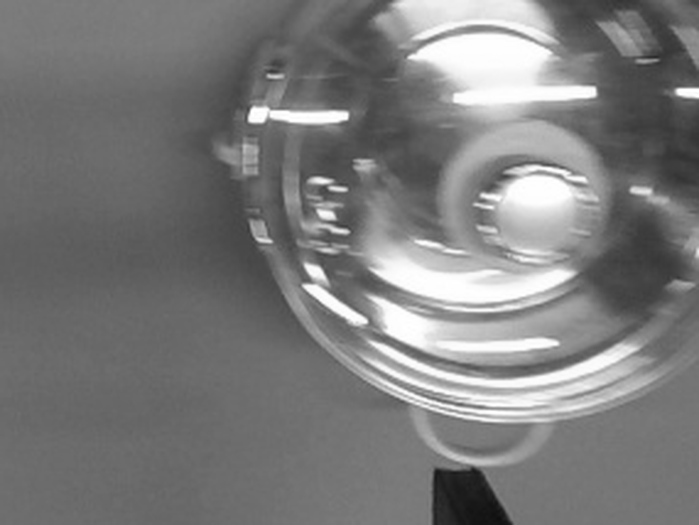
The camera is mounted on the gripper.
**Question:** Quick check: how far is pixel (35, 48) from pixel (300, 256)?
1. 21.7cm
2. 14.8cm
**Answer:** 1.

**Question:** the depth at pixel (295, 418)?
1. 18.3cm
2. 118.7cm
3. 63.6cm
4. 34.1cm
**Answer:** 3.

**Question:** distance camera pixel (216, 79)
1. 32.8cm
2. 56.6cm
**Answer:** 2.

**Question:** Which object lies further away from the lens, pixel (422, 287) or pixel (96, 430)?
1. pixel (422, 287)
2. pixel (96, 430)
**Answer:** 2.

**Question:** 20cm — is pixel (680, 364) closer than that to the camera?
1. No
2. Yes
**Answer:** 1.

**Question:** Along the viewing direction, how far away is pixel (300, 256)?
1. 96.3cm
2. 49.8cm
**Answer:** 2.

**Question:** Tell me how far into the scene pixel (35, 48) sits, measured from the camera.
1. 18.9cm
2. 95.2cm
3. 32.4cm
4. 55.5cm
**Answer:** 4.

